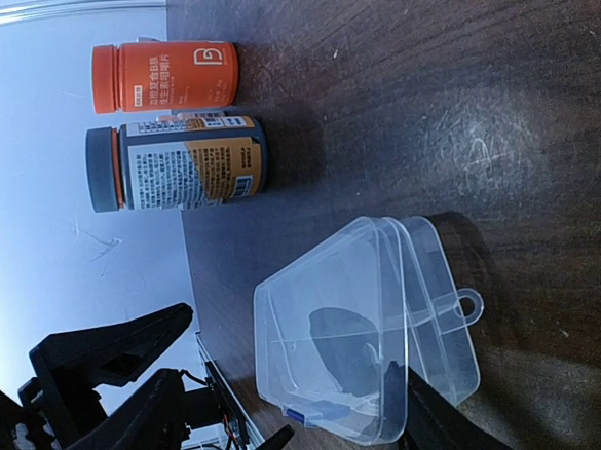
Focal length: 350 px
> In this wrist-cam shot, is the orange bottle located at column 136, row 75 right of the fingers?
No
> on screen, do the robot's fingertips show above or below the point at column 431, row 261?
Below
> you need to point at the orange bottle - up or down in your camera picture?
up
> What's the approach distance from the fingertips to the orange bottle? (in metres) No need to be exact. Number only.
0.17
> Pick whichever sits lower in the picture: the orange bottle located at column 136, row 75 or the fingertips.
The fingertips
